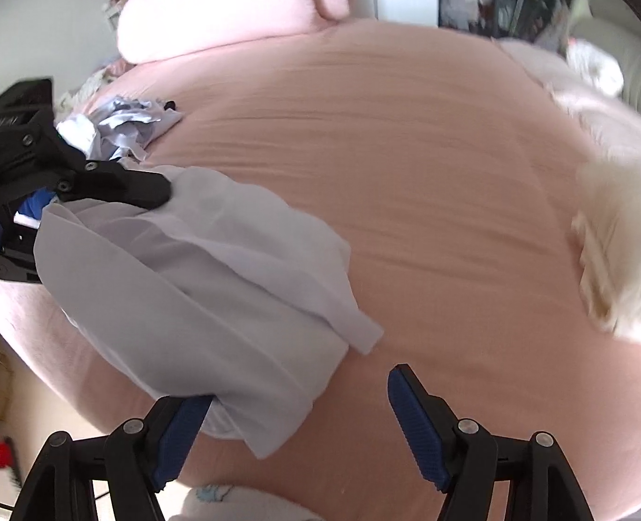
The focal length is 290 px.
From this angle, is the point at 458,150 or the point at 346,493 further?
the point at 458,150

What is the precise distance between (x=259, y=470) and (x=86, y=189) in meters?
0.18

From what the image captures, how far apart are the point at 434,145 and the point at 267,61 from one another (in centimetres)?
49.7

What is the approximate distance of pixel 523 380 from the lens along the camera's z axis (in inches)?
5.93

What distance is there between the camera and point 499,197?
0.25 metres

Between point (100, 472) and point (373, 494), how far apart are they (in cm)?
14.4

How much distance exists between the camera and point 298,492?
12.8cm

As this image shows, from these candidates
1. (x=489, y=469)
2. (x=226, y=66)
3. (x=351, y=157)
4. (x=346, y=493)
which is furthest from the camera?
(x=226, y=66)

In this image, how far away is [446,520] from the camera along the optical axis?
37 millimetres

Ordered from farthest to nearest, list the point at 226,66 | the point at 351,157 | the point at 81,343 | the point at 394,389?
the point at 226,66 → the point at 351,157 → the point at 81,343 → the point at 394,389

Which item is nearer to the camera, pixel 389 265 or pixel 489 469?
pixel 489 469

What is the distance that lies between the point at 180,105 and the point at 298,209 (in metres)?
0.42

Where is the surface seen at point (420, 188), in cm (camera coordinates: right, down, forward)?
(9.5, -7.0, 25.9)

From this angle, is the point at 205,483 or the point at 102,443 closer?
the point at 102,443

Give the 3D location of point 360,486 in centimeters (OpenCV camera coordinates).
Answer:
(2.6, 12.8, 12.9)

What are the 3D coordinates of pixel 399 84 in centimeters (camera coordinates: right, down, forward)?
(13.7, -30.3, 41.8)

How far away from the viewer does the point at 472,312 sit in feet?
0.60

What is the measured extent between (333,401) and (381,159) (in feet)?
0.78

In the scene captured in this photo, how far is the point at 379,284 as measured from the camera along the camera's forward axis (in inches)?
8.01

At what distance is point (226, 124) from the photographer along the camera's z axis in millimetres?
372

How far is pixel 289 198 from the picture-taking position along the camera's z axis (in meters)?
0.26

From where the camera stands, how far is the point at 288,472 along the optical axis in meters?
0.14

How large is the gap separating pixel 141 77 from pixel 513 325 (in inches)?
46.20
